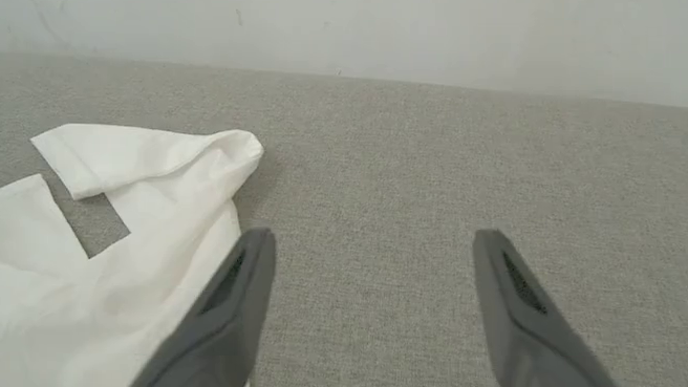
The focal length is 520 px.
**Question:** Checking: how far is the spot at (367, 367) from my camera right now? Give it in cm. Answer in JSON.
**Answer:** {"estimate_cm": 26.2}

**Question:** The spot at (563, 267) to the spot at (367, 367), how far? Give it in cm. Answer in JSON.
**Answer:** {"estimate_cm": 13.6}

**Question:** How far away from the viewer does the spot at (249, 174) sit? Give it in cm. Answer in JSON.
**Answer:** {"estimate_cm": 34.8}

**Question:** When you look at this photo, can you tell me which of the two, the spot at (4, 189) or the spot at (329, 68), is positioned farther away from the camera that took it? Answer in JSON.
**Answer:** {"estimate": "spot at (329, 68)"}

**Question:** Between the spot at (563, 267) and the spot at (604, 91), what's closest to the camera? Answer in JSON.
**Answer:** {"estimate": "spot at (563, 267)"}

